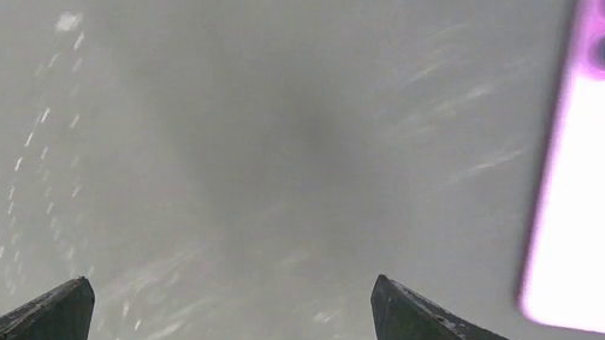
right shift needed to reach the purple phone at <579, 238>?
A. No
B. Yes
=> B
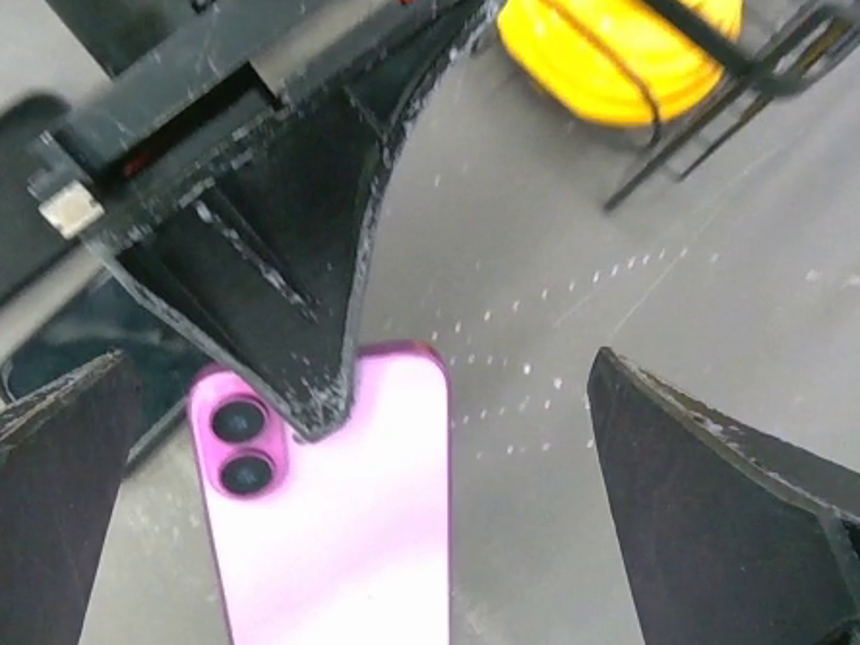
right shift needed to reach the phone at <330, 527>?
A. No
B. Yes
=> A
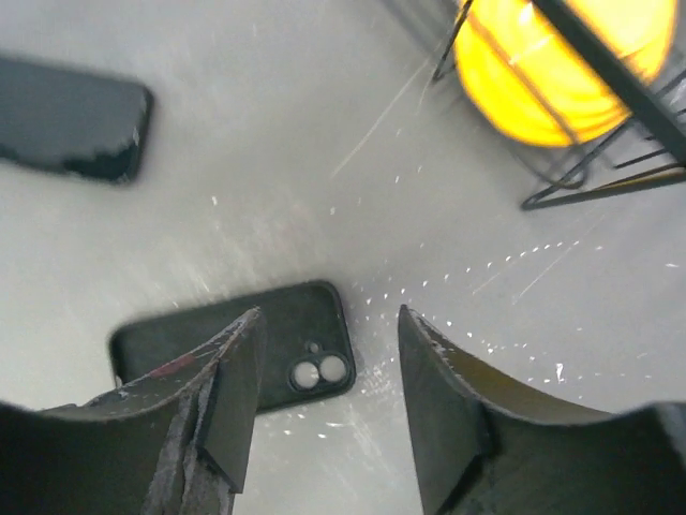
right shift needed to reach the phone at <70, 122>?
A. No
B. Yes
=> A
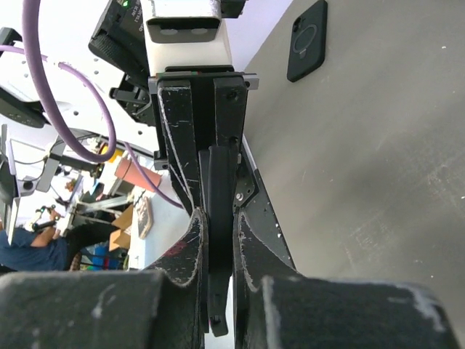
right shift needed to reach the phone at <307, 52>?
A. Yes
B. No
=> A
